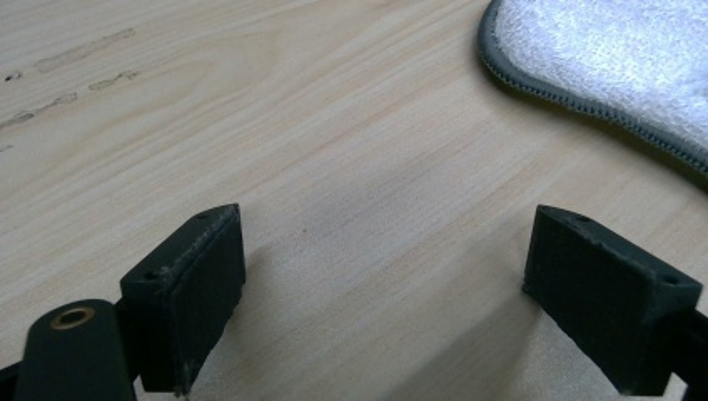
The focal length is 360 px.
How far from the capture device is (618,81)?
0.124 m

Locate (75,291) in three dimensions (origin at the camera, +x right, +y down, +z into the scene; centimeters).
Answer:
(-8.0, 2.6, 10.4)

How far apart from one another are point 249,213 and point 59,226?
60 mm

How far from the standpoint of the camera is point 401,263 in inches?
4.22

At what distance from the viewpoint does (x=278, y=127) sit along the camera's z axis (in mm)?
130

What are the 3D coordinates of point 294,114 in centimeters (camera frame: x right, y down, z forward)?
(-2.2, -3.2, 13.3)

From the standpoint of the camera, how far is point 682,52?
0.129 metres

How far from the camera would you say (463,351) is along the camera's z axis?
96mm

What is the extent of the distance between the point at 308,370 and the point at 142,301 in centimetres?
5.0

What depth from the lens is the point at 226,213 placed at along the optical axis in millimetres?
84

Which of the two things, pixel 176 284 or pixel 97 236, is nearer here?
pixel 176 284

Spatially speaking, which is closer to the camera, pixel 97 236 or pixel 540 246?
pixel 540 246

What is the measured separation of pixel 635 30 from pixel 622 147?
0.154 ft

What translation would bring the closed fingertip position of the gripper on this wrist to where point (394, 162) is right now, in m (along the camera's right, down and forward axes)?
(0.004, -0.020, 0.010)

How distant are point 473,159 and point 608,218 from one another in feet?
0.149

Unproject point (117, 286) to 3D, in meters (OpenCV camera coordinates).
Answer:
(-0.068, 0.025, 0.103)

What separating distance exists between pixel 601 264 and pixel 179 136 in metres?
0.130

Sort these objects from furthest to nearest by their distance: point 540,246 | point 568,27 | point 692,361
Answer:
point 568,27 > point 540,246 > point 692,361

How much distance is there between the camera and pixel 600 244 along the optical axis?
0.069 meters

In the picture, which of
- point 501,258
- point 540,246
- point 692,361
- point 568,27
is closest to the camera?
point 692,361

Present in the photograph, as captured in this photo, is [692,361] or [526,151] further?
[526,151]

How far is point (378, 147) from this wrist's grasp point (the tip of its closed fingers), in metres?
0.029

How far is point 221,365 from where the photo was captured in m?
0.095

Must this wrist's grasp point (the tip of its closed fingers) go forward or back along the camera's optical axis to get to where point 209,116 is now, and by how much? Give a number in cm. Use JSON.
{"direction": "forward", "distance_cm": 1.9}

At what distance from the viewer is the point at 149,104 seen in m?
0.136

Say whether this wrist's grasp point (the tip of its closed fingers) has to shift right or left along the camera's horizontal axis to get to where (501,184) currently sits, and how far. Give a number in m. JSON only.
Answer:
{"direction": "right", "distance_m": 0.039}
